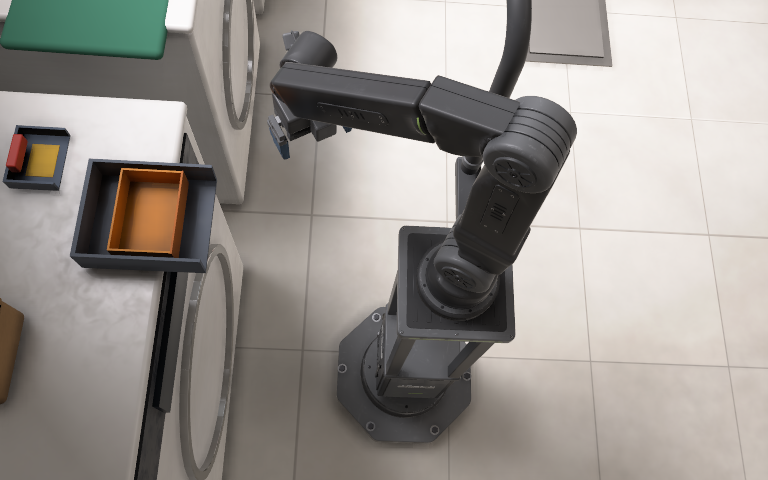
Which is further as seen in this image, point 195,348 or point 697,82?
point 697,82

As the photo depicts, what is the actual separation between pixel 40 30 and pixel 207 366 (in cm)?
76.7

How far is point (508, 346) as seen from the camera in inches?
79.99

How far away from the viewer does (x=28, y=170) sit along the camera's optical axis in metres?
1.15

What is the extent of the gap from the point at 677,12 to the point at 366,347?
5.505 feet

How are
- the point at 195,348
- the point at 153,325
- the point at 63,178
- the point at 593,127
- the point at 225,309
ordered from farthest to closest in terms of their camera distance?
the point at 593,127
the point at 225,309
the point at 195,348
the point at 63,178
the point at 153,325

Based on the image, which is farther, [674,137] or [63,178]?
[674,137]

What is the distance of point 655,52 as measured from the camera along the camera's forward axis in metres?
2.44

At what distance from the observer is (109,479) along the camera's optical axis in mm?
997

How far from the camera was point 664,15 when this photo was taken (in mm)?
2501

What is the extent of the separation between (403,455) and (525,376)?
0.42 metres

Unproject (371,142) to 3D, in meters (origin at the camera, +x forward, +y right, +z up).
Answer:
(2.237, -0.040, 0.315)

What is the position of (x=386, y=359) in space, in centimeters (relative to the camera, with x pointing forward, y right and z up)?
(153.1, 0.6, -26.4)

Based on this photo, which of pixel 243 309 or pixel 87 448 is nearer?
pixel 87 448

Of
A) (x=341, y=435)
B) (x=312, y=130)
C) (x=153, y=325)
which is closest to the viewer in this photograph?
(x=312, y=130)

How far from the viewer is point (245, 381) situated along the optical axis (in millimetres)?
1944

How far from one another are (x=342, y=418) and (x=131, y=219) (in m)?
1.00

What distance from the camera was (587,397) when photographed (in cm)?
199.5

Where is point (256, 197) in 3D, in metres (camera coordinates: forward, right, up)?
(2.142, -0.394, 0.131)

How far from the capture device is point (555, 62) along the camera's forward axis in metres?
2.39

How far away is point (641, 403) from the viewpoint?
6.562 ft

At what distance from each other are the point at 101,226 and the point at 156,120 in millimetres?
212

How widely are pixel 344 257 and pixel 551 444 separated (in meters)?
0.80
